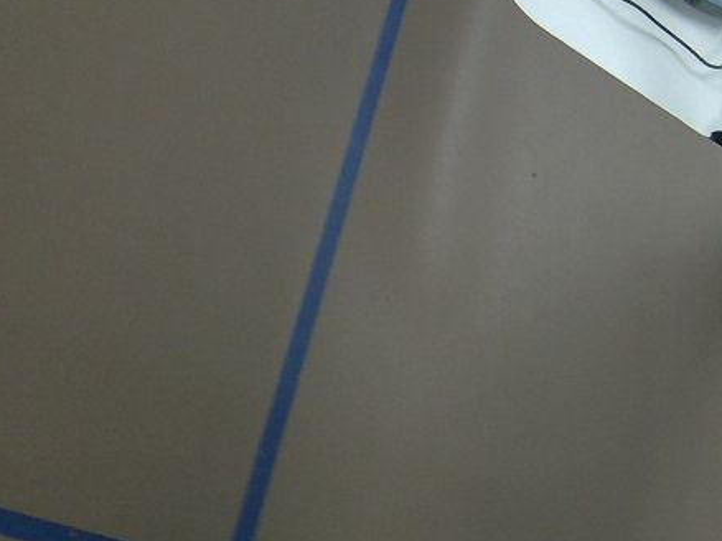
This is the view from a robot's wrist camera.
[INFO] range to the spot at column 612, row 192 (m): 0.523
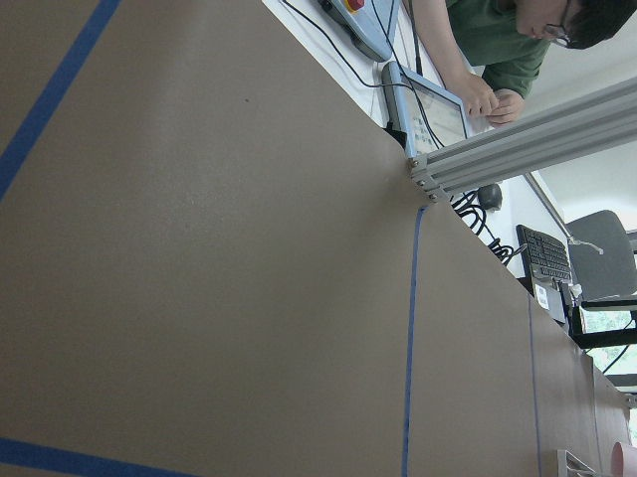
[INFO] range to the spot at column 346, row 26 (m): 0.754
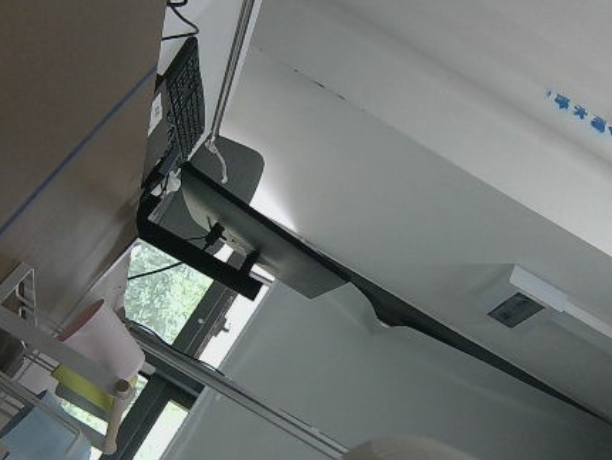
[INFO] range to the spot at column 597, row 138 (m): 2.452
